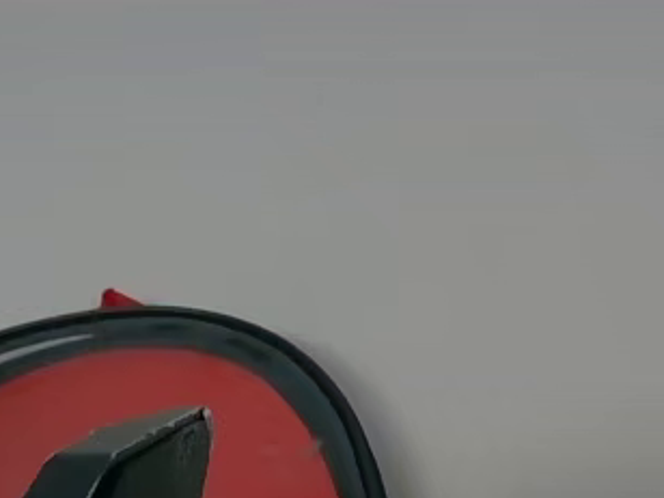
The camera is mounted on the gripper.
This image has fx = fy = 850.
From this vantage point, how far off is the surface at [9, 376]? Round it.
26 cm
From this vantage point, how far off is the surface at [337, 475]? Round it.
20 cm
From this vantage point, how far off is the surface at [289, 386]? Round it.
23 cm
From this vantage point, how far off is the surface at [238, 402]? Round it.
23 cm
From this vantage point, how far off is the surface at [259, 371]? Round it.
24 cm
